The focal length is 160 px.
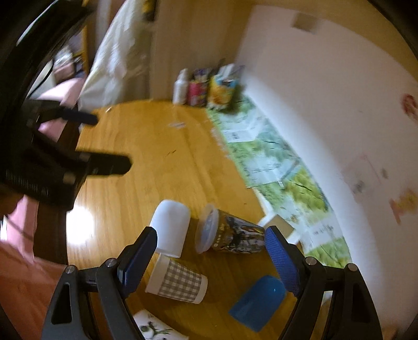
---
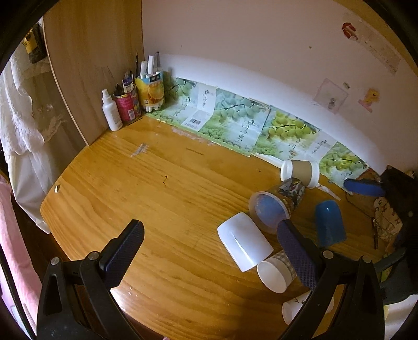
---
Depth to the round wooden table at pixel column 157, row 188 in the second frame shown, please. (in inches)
12.7
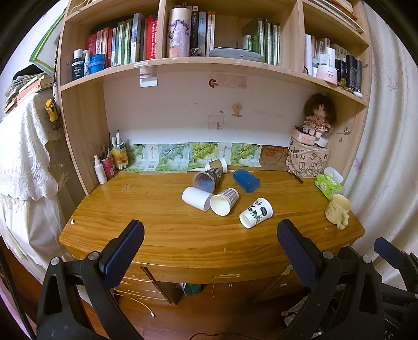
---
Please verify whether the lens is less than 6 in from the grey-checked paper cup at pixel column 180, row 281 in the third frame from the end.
no
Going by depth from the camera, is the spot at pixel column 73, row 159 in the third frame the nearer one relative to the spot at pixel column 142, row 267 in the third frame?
no
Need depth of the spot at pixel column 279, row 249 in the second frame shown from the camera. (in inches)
10.7
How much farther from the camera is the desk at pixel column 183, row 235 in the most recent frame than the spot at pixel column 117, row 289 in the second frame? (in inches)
8.8
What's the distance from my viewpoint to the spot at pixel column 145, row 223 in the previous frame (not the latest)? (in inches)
11.0
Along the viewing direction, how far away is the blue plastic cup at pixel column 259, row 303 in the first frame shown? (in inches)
7.9
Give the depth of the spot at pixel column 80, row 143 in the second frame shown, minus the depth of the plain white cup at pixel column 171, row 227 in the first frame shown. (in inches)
6.4
